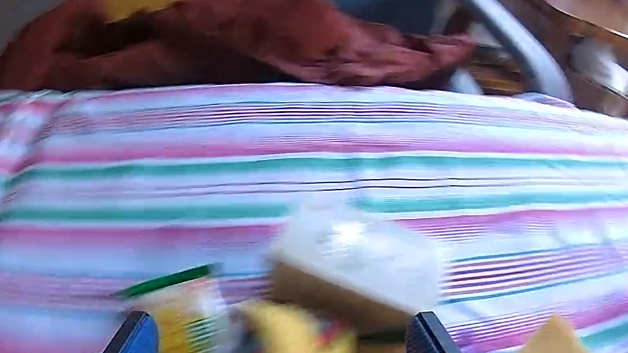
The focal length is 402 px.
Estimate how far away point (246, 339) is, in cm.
17.7
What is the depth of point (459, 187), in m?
0.309
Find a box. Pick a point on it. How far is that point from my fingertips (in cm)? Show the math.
Where the fingertips would meet: at (284, 315), depth ≈ 12.9 cm
Box: at (356, 266), depth ≈ 20.6 cm
Forward = object depth - fingertip depth = 20.6 - 12.9 = 7.7 cm
Right of the fingertips ≈ 3.8 cm
Down from the fingertips ≈ -0.4 cm
Distance = sqrt(forward^2 + right^2 + down^2) = sqrt(7.7^2 + 3.8^2 + (-0.4)^2) = 8.6 cm
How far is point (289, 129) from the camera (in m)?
0.348
